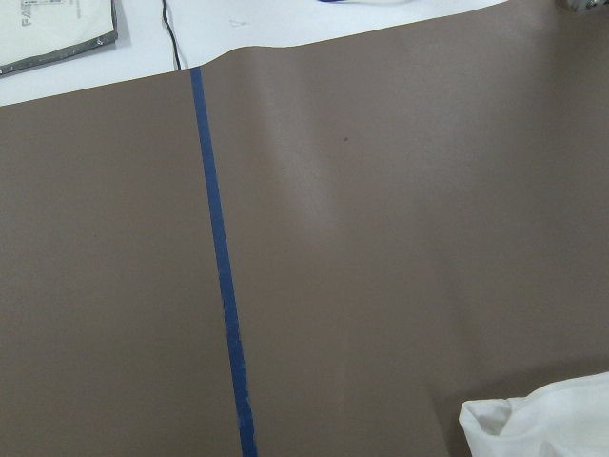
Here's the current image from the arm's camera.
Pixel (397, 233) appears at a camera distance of 34.6 cm.
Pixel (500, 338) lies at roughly 31.0 cm from the camera.
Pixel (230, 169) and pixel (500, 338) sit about 24.7 cm from each other.
